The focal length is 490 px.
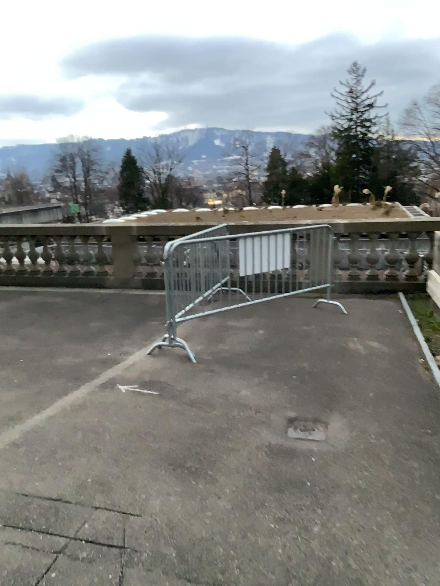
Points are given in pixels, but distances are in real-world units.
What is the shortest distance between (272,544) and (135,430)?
1371 mm

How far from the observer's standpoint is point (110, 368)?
4.50 m

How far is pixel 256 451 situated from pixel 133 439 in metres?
0.82

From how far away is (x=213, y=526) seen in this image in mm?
2391

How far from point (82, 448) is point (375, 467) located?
71.3 inches

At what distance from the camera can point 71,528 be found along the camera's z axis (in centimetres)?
238

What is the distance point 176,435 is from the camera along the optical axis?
10.8 feet

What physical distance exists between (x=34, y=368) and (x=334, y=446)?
2.87 metres

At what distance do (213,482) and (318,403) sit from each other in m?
1.28

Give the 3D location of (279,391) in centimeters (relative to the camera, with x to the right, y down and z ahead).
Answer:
(49, 85, 395)

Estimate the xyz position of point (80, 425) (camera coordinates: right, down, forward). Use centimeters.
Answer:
(-97, 98, 341)

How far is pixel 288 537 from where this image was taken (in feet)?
7.59

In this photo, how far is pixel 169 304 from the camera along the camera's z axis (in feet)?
16.2

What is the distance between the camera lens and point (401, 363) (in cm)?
439

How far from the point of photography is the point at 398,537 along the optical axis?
90.0 inches

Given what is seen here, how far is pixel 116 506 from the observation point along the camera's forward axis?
8.36 feet

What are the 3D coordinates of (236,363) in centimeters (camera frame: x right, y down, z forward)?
(16, 72, 454)
